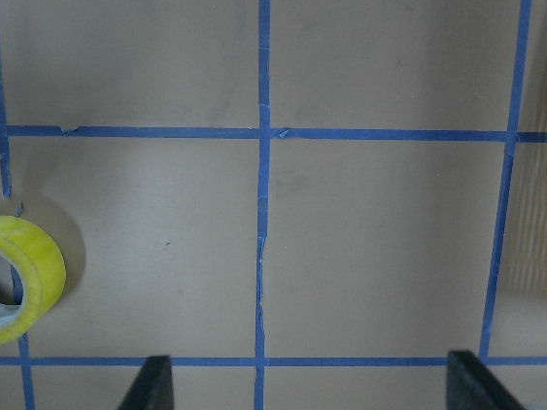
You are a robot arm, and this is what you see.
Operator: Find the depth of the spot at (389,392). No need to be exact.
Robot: 492 millimetres
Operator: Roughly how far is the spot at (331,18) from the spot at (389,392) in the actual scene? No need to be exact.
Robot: 387 millimetres
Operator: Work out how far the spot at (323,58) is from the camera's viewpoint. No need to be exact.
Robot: 413 millimetres
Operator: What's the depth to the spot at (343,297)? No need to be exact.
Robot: 466 millimetres
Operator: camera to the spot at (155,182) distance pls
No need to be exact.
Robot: 434 millimetres
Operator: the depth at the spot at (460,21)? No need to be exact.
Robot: 409 millimetres
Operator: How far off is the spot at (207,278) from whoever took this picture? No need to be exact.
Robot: 457 millimetres
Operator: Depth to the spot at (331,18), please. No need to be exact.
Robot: 405 millimetres
